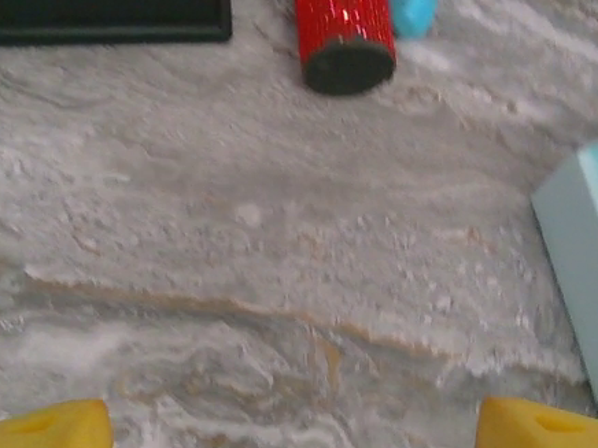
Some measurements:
Operator: Are the camera and the surface at (x=2, y=136) separated by more than 10 centimeters?
Robot: yep
Operator: Are the camera and the surface at (x=157, y=292) separated by more than 10 centimeters?
Robot: yep
Operator: Are the camera and the surface at (x=420, y=354) separated by more than 8.3 centimeters?
Robot: yep
Operator: Are the camera and the surface at (x=395, y=352) separated by more than 9 centimeters?
Robot: yep
Operator: Are the camera and the surface at (x=405, y=307) separated by more than 50 centimeters?
Robot: nope
Operator: Are the camera and the surface at (x=274, y=95) separated by more than 9.7 centimeters?
Robot: yep
Operator: camera to the surface at (x=255, y=367) distance pls
Answer in centimeters.
Robot: 19.3 centimeters
